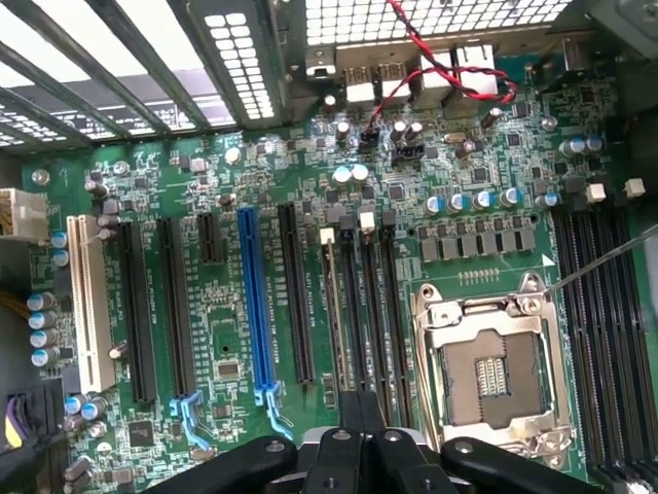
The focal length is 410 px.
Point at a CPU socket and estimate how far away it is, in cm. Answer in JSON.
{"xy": [489, 352], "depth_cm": 20.9}
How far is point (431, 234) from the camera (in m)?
0.214
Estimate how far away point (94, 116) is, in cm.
18.0
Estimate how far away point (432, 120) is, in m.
0.217
